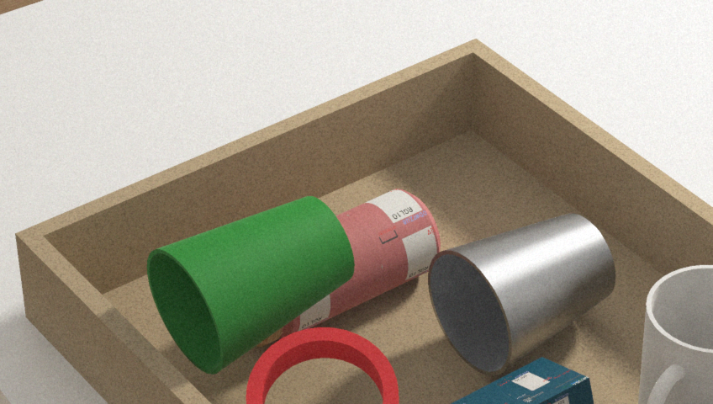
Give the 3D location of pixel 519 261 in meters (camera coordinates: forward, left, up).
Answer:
(1.552, -0.108, -0.039)

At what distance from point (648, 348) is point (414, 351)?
0.199 meters

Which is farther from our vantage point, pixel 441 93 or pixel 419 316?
pixel 441 93

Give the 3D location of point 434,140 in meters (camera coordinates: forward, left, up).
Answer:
(1.795, -0.059, 0.047)

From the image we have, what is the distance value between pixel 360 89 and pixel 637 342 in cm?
28.7

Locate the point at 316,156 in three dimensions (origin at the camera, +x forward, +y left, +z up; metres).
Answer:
(1.724, 0.029, 0.034)

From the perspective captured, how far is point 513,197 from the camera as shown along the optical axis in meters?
1.746

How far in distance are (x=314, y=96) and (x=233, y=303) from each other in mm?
405

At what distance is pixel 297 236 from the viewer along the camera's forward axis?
4.983 ft

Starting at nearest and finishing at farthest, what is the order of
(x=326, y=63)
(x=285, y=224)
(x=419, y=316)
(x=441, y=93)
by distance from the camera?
(x=285, y=224) → (x=419, y=316) → (x=441, y=93) → (x=326, y=63)

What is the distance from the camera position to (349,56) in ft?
6.242

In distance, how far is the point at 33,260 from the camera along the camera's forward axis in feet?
5.227

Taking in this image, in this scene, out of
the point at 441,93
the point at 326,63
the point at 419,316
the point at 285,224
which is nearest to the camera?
the point at 285,224

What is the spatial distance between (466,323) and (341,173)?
0.633 feet

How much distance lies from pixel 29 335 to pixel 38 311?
0.021m

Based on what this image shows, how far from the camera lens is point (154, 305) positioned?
165.3 centimetres

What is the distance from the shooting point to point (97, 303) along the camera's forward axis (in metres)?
1.543

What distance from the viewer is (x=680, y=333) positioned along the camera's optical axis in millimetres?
1530

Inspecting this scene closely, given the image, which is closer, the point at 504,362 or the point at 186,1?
the point at 504,362

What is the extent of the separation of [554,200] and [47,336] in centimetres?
39.1

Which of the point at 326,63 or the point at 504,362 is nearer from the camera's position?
the point at 504,362

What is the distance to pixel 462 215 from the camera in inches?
68.11

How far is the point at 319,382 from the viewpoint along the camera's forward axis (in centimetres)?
158.6
